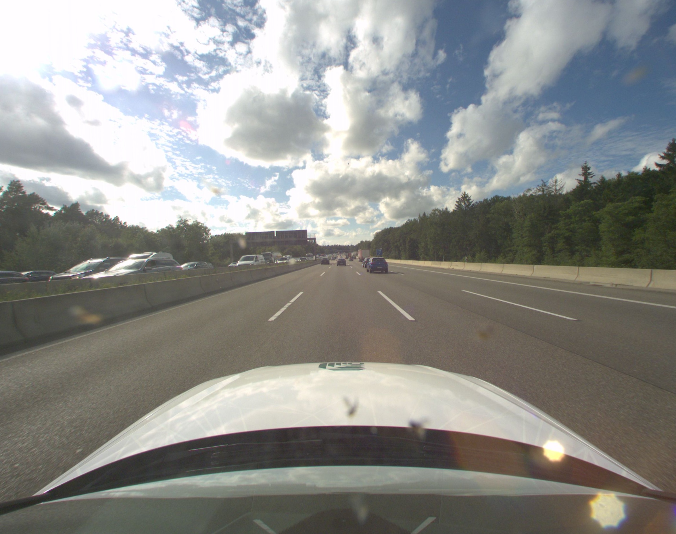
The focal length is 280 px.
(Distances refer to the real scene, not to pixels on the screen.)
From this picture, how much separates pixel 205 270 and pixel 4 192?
6580 centimetres

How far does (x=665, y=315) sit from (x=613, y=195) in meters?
61.2

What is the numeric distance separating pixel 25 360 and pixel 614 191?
69068 mm

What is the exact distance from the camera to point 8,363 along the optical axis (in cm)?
429

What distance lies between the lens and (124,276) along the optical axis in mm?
9673

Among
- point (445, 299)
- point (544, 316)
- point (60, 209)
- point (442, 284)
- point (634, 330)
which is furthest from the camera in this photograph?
point (60, 209)

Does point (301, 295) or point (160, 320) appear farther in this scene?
point (301, 295)

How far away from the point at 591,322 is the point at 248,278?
1684 centimetres

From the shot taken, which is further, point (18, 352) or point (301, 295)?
point (301, 295)

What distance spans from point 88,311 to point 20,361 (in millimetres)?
2701

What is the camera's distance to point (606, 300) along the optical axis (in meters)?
9.08

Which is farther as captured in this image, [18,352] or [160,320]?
[160,320]

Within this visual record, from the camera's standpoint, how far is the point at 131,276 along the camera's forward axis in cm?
997

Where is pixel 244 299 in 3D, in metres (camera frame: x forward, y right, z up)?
(10.92, -3.66, -1.22)

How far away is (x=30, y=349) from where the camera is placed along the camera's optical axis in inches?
194

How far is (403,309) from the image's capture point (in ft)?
26.6

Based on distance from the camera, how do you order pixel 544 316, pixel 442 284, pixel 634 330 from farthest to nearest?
pixel 442 284, pixel 544 316, pixel 634 330

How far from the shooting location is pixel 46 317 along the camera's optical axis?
588cm

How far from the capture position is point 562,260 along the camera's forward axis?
43577 millimetres

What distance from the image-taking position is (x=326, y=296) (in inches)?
443

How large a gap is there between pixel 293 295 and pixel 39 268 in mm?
37881

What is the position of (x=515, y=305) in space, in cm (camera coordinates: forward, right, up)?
(856, 541, -114)

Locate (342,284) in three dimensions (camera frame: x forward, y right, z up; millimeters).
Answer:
(16218, 255, -980)
